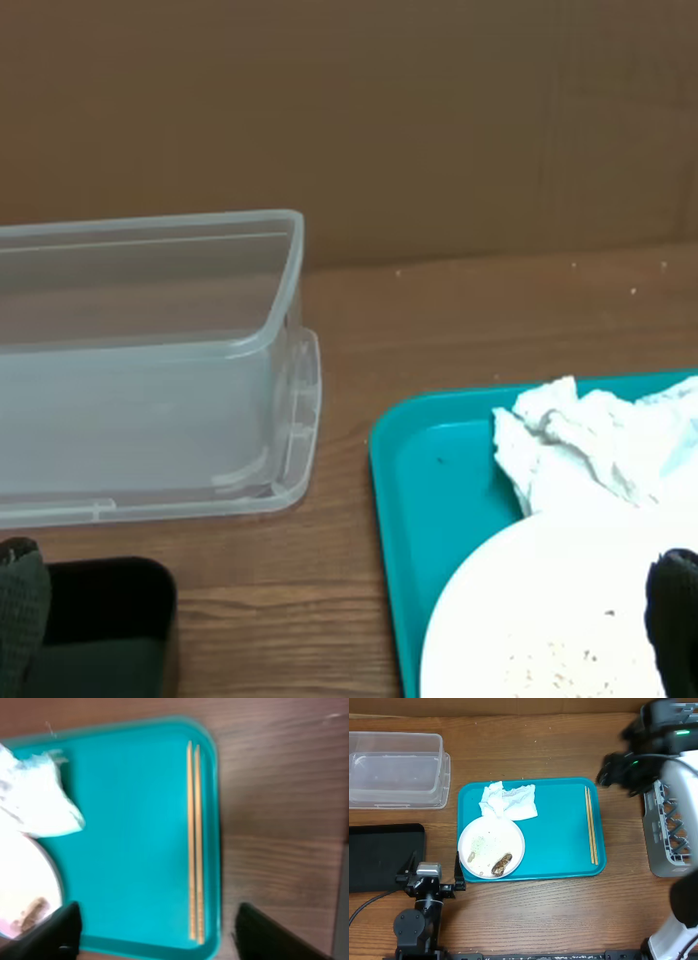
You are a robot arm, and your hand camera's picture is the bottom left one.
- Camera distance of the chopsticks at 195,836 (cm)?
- 28.0 cm.
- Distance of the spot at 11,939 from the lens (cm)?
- 39.7 cm.
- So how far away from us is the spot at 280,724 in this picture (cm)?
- 23.9 cm.
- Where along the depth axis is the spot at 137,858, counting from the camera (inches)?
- 11.9 in.
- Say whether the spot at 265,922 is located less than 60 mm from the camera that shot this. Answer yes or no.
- No.
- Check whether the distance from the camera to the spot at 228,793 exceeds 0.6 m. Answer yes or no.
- No.
